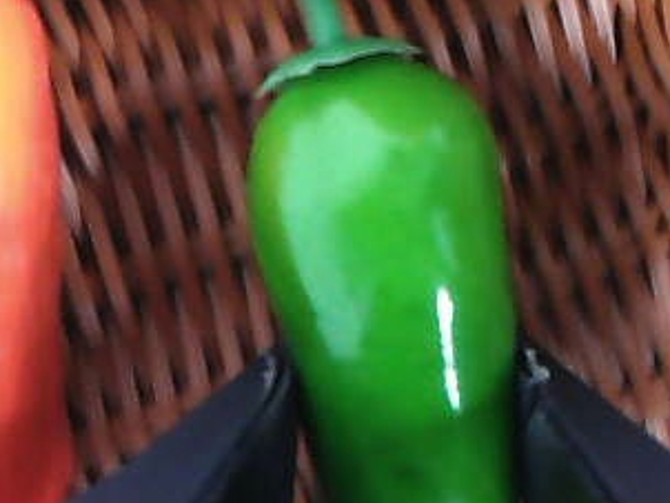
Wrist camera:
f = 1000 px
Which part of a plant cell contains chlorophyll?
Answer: The chloroplasts
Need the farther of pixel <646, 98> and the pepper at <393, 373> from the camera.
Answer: pixel <646, 98>
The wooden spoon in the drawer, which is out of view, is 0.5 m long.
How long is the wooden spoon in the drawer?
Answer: The wooden spoon is 0.5 m long.
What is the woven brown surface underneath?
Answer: The woven brown surface is under a shiny green pepper.
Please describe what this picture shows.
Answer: A shiny green pepper sits between two dark gripper fingers over a brown woven surface, with part of a red-orange object at the left edge.
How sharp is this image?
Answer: Slightly blurry
